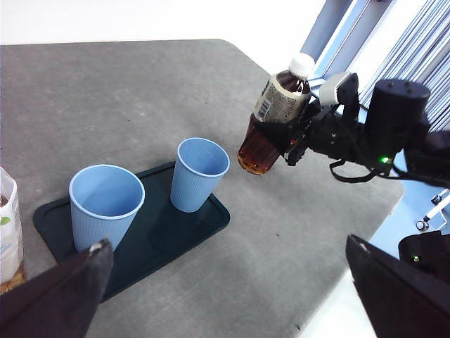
lateral correction for the blue cup at pixel (202, 163): Left.
tool tip to the tray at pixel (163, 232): 392 millimetres.
fingers to the blue cup at pixel (202, 163) forward along the gripper's axis: 399 millimetres.
in-plane offset from the tool axis to the bottle at pixel (285, 98): Right 82 millimetres, up 3 millimetres.
forward reach from the fingertips to the bottle at pixel (285, 98): 385 millimetres.
